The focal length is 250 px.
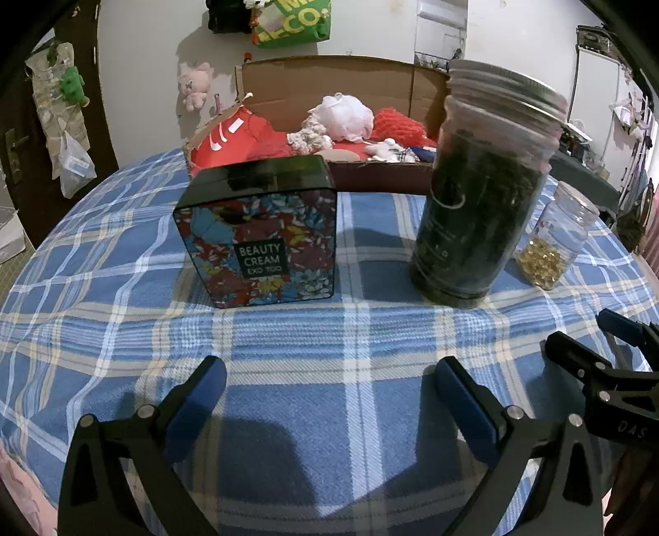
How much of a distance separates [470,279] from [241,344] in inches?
4.74

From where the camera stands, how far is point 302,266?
11.8 centimetres

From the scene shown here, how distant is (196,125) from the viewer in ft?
3.312

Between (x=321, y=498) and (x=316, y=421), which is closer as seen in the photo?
(x=321, y=498)

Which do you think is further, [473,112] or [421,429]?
[421,429]

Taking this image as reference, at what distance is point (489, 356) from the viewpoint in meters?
0.110

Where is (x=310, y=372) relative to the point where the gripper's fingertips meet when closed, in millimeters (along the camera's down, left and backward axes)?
(4, 9, 22)

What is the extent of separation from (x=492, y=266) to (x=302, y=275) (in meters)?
0.098

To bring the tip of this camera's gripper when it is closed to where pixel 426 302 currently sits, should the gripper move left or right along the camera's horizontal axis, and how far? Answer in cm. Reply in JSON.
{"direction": "right", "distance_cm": 5.4}

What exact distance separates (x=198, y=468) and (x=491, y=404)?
0.379 ft

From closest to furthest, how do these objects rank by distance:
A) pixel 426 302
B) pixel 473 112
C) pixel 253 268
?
1. pixel 473 112
2. pixel 253 268
3. pixel 426 302

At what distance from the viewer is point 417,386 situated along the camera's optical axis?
0.104 metres

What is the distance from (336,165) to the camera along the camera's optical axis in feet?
0.562

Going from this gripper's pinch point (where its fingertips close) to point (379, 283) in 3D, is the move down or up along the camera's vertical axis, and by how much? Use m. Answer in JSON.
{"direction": "up", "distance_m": 0.037}

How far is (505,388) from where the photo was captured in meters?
0.099

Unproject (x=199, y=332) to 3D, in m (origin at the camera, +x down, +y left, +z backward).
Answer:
(0.024, 0.067, -0.116)

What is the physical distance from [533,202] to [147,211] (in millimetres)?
308

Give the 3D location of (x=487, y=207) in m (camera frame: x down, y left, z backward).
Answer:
(-0.033, -0.067, -0.088)

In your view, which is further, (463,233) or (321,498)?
(463,233)

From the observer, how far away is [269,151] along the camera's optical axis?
0.216 meters

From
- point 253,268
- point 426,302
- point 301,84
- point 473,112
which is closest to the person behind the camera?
point 473,112

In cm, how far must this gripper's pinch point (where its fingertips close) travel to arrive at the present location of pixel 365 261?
6.1

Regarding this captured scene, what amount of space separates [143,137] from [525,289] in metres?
1.697

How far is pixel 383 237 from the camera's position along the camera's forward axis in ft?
0.566

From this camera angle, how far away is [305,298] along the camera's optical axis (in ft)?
0.441

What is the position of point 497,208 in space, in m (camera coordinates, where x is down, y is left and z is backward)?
(-0.033, -0.071, -0.087)

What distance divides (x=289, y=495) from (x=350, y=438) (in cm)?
3.5
